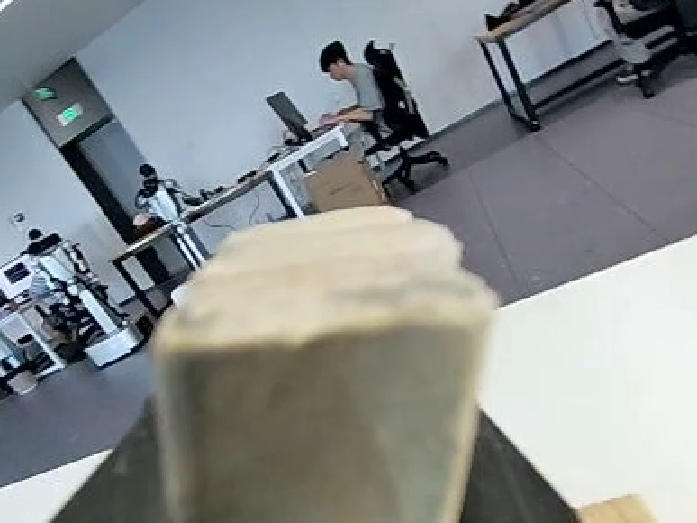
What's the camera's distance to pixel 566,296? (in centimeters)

Roughly 43.1 centimeters from the viewpoint.

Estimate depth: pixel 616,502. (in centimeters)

I'd estimate 25.1 centimeters.

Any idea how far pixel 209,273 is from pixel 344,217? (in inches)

My estimate is 1.0 inches.

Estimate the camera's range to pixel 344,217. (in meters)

About 0.083 meters from the camera.

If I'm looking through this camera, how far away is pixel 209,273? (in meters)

Maybe 0.066 meters.

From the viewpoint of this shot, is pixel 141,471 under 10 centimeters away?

yes

